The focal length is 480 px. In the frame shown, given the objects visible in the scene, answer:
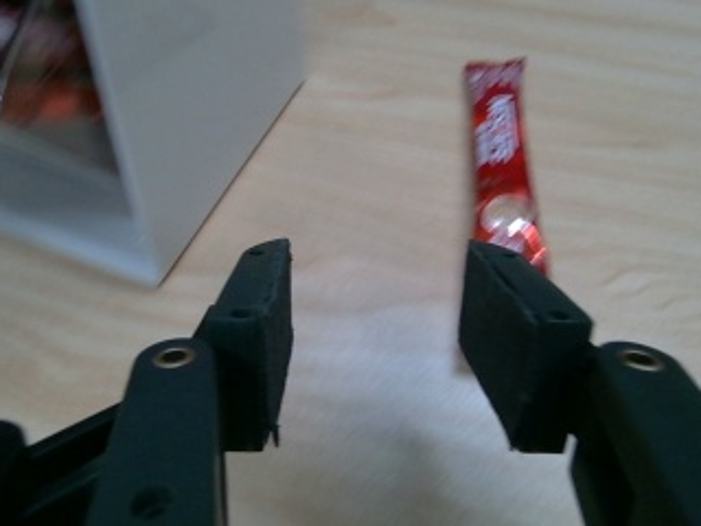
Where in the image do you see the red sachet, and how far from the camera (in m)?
(502, 154), 0.190 m

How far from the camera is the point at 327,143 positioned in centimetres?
20.3

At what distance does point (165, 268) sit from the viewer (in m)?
0.160

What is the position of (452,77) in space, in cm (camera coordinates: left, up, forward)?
(-4.9, 8.9, 22.9)

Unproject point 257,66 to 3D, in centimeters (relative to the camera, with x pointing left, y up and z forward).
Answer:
(3.6, 7.5, 18.1)

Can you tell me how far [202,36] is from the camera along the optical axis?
14.4 centimetres

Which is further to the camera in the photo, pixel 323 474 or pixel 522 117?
pixel 522 117

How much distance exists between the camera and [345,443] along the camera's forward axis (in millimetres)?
132

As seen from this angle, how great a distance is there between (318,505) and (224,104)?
0.132 metres

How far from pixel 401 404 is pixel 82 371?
9.8 cm

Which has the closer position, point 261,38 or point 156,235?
point 156,235

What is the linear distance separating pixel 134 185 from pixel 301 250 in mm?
60

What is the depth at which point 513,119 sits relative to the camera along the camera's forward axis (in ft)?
0.670

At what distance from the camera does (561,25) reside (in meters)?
0.255

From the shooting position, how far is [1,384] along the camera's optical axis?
0.467 feet

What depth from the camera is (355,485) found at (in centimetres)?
12.6

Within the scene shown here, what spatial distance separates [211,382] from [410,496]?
0.270ft

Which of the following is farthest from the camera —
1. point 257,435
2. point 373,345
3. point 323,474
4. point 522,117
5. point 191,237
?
point 522,117
